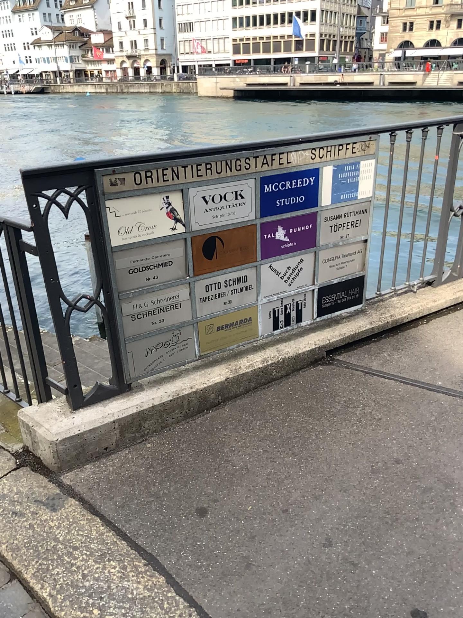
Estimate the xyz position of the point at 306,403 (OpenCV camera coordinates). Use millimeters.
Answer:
(357, 474, 2412)

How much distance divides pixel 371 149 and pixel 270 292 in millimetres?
862

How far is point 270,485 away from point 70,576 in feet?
2.50

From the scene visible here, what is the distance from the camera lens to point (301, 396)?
96.9 inches

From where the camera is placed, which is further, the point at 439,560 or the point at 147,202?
the point at 147,202

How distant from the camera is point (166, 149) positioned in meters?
2.05

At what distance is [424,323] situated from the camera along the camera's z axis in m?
3.02

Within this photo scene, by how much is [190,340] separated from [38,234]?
814mm

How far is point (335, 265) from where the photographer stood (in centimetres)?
268

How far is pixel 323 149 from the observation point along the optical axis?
2383mm

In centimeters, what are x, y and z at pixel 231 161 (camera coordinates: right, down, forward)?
(0, -59, 216)

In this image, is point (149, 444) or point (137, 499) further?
point (149, 444)

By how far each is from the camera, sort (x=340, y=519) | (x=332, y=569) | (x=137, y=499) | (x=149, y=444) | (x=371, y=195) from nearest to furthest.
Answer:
1. (x=332, y=569)
2. (x=340, y=519)
3. (x=137, y=499)
4. (x=149, y=444)
5. (x=371, y=195)

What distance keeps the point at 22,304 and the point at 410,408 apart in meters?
1.77

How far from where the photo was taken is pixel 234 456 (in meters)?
2.13

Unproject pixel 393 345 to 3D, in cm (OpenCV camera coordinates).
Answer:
(90, 24, 283)

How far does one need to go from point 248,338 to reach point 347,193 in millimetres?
868

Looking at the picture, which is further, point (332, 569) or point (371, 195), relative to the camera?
point (371, 195)

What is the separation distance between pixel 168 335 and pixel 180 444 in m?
0.47

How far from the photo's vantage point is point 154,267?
2.14 meters

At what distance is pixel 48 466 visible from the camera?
83.7 inches

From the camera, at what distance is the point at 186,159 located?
2059mm

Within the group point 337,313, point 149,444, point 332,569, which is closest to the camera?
point 332,569
